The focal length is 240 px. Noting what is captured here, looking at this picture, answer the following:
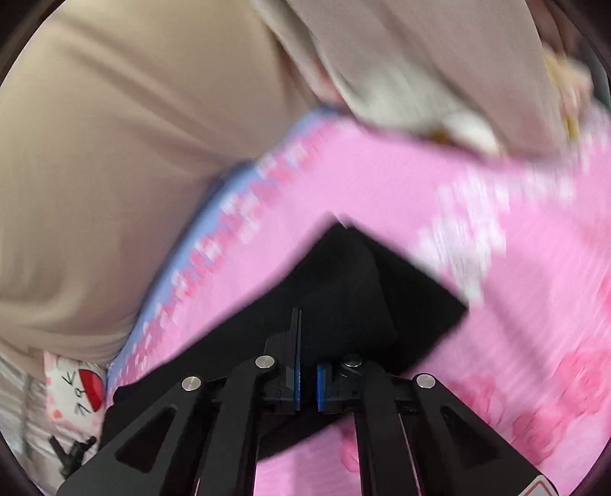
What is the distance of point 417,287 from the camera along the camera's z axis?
134mm

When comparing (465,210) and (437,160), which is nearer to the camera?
(465,210)

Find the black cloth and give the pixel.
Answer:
(344, 282)

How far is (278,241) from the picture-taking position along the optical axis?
251mm

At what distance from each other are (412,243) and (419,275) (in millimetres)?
26

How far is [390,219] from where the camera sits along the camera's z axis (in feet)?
0.57

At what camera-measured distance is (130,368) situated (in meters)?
0.45

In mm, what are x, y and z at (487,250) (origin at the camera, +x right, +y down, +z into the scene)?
(111, -5, 113)

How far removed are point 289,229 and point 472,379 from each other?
213 mm

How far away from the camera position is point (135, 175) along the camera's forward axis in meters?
0.30

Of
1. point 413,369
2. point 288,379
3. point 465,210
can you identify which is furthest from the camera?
point 465,210

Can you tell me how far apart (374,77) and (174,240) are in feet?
1.54

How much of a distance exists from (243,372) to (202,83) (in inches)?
15.00

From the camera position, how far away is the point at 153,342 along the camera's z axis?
1.269 feet

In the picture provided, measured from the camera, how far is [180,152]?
1.094 feet

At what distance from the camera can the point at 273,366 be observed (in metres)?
0.08

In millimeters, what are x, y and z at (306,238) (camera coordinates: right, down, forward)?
(0, -18, 224)

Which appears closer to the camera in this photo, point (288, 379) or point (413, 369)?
point (288, 379)
